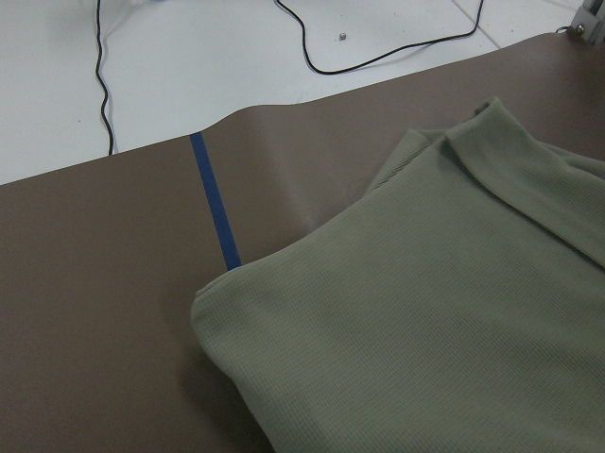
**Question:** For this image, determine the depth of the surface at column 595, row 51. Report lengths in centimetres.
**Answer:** Approximately 40.3 cm.

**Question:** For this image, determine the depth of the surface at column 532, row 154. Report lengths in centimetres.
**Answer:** Approximately 34.2 cm.

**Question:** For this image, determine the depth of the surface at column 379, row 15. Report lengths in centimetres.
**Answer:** Approximately 63.2 cm.

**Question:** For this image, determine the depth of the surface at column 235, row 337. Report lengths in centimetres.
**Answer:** Approximately 26.9 cm.

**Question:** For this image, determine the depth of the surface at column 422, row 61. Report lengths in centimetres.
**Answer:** Approximately 57.4 cm.

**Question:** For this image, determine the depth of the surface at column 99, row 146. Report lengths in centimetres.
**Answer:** Approximately 51.2 cm.

